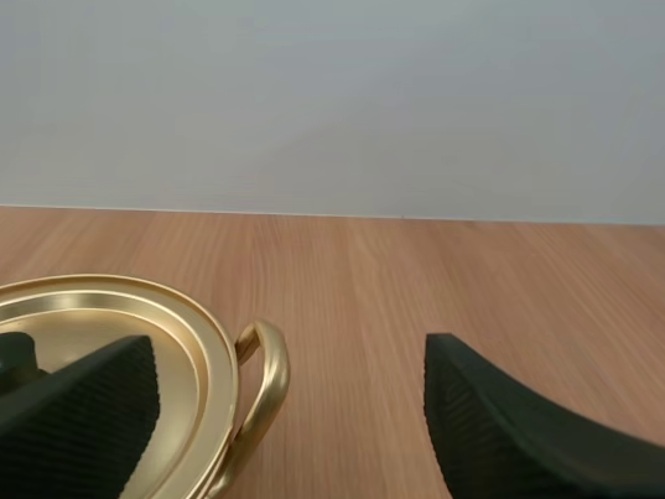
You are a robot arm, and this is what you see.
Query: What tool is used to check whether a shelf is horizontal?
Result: a spirit level
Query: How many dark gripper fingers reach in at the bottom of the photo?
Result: two
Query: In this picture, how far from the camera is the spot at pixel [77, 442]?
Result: 8.8 cm.
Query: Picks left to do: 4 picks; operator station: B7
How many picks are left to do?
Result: 4 picks
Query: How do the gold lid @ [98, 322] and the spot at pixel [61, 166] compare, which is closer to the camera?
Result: The gold lid @ [98, 322].
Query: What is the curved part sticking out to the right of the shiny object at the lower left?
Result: a handle
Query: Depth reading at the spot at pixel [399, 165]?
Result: 47.8 cm.
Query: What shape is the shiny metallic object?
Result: round
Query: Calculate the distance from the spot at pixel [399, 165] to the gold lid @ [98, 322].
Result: 32.5 cm.
